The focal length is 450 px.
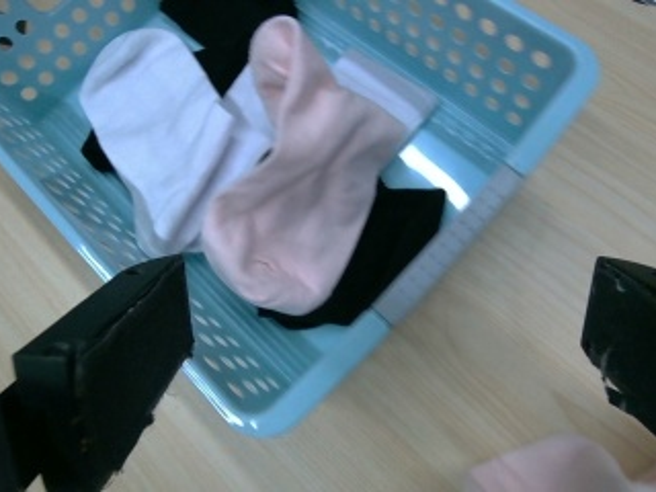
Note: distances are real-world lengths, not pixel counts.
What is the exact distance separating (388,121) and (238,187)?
0.087 m

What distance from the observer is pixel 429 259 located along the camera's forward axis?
168 mm

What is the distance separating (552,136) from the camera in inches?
6.88

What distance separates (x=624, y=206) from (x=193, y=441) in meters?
0.272

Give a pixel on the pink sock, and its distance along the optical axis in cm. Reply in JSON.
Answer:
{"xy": [308, 193], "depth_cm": 22.2}

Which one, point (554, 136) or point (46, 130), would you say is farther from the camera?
point (46, 130)

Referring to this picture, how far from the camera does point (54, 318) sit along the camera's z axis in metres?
0.278

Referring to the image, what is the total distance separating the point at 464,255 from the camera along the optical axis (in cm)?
24.9

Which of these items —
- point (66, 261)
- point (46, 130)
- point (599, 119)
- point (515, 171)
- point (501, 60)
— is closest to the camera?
point (515, 171)

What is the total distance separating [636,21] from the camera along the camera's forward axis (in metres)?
0.272

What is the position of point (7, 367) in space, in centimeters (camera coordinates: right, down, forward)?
(-19.2, 7.3, 27.5)

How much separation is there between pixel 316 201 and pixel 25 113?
0.722 feet

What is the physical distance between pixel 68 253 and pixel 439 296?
232mm

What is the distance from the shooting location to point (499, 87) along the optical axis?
0.235 meters

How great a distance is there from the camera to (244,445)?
0.786 feet

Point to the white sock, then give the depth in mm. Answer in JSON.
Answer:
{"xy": [165, 132], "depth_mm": 278}

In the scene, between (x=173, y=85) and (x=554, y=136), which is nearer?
(x=554, y=136)

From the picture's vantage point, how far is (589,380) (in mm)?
221

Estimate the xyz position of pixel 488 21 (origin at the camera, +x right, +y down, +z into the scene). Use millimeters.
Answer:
(76, -106, 206)
